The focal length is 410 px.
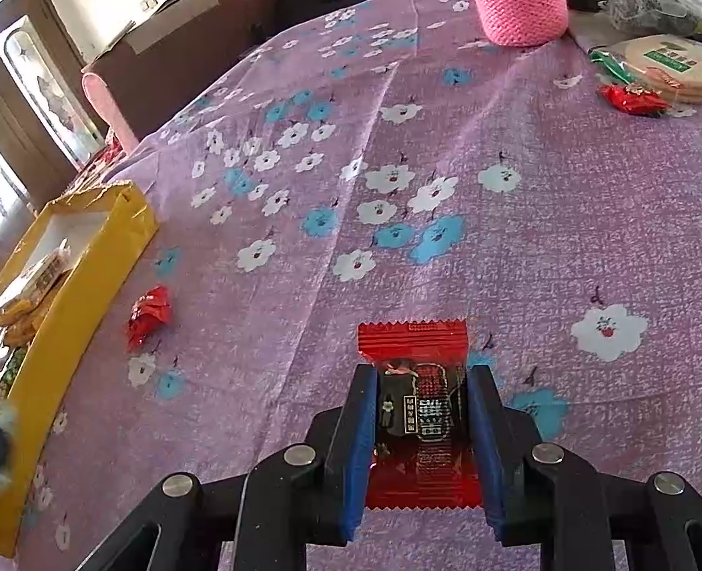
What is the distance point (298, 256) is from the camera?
0.213 m

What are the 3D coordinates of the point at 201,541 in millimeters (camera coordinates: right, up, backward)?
(-30, -48, -64)

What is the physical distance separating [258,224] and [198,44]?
144.6 cm

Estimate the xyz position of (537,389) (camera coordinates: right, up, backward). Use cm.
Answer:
(6.1, -3.5, -12.3)

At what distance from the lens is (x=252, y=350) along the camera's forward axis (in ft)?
0.616

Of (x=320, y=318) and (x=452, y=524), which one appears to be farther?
(x=320, y=318)

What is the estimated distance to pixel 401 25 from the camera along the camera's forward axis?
406mm

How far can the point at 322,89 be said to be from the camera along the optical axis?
304mm

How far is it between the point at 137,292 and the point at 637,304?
29.5cm

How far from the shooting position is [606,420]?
106mm

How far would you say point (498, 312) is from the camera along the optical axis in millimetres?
147

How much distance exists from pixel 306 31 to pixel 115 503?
2.095 feet

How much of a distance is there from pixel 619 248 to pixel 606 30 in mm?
235

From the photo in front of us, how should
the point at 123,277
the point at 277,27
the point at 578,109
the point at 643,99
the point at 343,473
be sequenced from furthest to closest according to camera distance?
1. the point at 277,27
2. the point at 123,277
3. the point at 578,109
4. the point at 643,99
5. the point at 343,473

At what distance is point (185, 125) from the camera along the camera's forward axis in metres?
0.441

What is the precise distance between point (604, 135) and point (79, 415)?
1.163 ft

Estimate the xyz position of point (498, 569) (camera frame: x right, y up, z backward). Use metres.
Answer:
(0.039, -0.085, -0.094)

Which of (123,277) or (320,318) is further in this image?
(123,277)

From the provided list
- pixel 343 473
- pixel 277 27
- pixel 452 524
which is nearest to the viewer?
pixel 343 473

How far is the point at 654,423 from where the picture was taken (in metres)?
0.097

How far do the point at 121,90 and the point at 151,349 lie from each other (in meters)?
1.301

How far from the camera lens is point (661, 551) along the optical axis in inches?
1.72

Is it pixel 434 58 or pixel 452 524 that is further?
pixel 434 58
